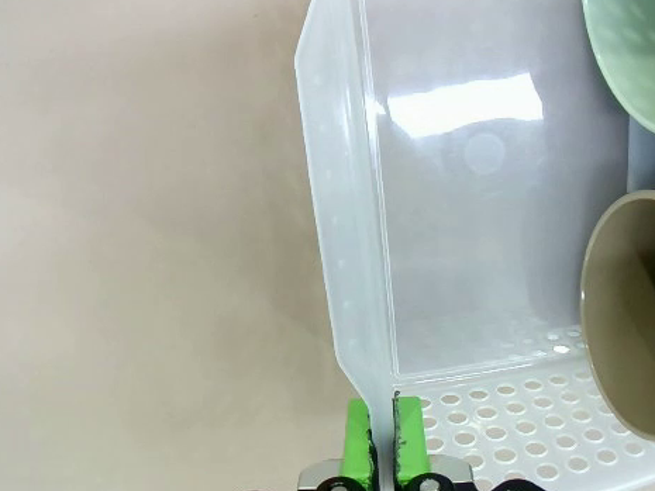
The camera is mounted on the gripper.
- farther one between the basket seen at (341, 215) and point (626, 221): point (626, 221)
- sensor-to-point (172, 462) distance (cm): 21.6
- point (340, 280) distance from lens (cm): 10.7
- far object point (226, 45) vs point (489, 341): point (489, 341)
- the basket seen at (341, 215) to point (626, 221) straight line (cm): 11.4
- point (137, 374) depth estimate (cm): 20.2
